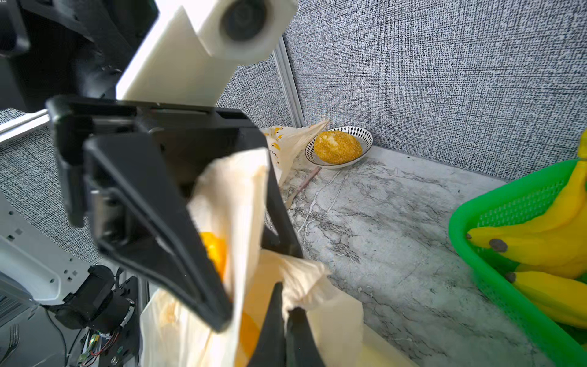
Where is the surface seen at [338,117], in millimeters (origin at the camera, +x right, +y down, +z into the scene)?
(198, -214, 771)

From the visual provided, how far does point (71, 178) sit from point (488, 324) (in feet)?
1.45

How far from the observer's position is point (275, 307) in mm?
77

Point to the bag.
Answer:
[334,317]

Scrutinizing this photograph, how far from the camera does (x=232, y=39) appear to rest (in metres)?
0.07

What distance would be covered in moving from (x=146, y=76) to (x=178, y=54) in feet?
0.06

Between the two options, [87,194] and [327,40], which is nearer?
[87,194]

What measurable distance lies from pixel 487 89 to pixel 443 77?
0.264ft

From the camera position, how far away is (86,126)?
0.281 feet

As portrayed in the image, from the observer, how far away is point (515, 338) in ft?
0.84

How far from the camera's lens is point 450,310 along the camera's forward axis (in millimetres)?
294

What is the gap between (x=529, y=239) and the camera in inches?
9.10

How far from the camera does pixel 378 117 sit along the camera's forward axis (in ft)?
2.07

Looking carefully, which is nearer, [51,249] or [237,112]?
[237,112]

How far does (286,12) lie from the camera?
0.246 feet

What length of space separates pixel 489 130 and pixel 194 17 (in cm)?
57.6

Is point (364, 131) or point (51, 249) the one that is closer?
point (51, 249)

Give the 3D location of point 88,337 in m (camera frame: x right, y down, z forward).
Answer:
(-0.425, 0.319, 0.441)
